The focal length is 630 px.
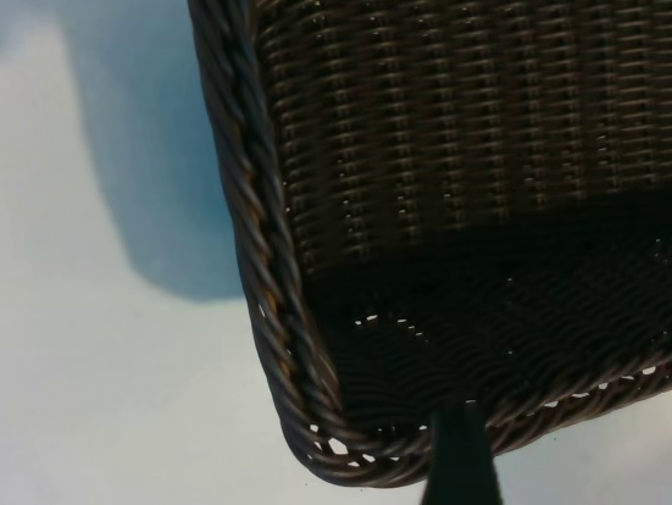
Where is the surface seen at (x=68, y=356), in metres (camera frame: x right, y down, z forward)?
(-0.110, 0.043, 0.265)

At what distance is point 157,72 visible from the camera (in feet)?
0.821

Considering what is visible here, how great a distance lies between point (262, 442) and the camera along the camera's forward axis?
0.307 meters

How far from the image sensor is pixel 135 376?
0.277 metres

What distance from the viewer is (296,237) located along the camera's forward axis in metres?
0.271

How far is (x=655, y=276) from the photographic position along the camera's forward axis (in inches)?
11.11

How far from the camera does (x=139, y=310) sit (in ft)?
0.887

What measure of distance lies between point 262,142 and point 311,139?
79 millimetres

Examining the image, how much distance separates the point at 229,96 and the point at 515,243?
0.171m

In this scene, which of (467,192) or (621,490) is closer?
(467,192)

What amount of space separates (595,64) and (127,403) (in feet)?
0.864

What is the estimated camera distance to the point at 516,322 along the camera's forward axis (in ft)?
0.863

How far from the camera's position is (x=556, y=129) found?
0.975 ft

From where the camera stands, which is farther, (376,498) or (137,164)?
(376,498)

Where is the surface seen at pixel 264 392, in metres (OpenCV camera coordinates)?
(-0.034, 0.066, 0.301)

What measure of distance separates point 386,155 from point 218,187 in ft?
0.241

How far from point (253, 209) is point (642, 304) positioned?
17.4 cm

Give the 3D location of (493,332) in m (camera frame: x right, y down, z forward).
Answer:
(0.064, 0.033, 0.259)

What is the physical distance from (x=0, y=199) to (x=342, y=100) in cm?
13.8

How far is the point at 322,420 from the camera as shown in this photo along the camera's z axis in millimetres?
206
